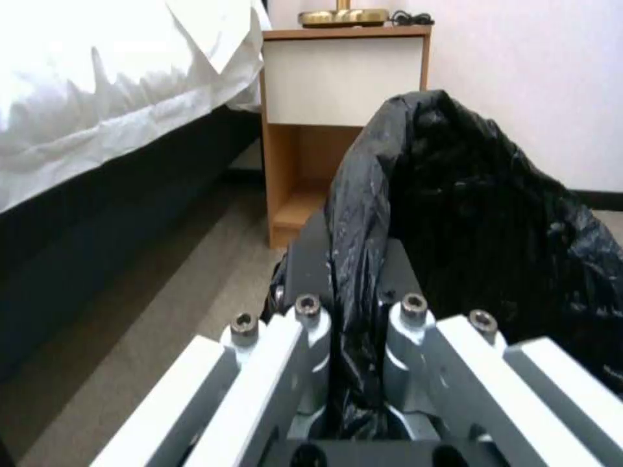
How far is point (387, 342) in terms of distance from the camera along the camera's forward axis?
8.8cm

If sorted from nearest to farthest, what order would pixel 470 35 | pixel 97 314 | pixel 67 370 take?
pixel 67 370
pixel 97 314
pixel 470 35

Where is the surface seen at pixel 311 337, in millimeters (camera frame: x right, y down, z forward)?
(0, 22, 86)

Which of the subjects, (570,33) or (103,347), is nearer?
(103,347)

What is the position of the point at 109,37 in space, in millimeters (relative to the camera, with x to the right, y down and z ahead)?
(-256, -186, 399)

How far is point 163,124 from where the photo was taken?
0.510 meters

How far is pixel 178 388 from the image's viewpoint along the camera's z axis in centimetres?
6.9

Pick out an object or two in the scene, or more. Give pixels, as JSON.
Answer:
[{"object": "black bag", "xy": [467, 214]}]

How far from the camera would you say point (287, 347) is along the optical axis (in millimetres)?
75

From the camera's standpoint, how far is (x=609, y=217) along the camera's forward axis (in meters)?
1.023

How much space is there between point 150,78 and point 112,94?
7.3cm

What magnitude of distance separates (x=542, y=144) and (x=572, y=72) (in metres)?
0.173

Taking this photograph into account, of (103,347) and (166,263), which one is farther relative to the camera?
(166,263)

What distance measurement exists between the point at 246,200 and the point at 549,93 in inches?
41.00

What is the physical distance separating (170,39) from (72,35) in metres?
0.172

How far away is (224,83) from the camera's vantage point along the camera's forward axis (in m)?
0.644

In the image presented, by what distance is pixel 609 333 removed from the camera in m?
0.189

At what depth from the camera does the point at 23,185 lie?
316mm
